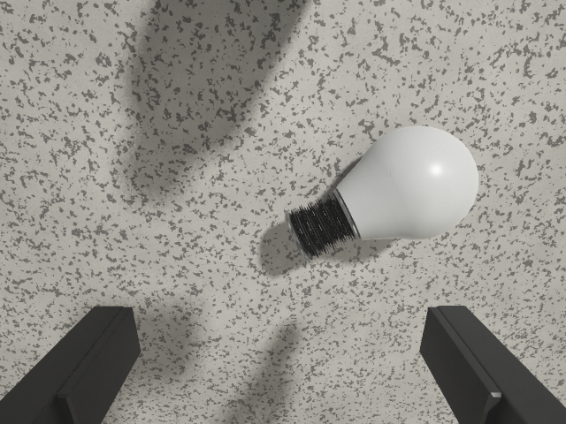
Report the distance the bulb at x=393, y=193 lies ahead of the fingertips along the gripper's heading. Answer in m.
0.039
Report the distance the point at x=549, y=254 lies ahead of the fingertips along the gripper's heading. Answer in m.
0.085
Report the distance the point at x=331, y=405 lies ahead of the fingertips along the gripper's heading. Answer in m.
0.084
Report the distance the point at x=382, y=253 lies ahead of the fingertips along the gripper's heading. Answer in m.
0.083
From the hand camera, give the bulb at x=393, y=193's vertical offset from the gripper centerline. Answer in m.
0.028 up
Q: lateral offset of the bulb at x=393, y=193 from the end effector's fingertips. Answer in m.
0.042 right
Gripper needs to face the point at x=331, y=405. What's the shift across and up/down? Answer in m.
0.035 right and 0.139 down
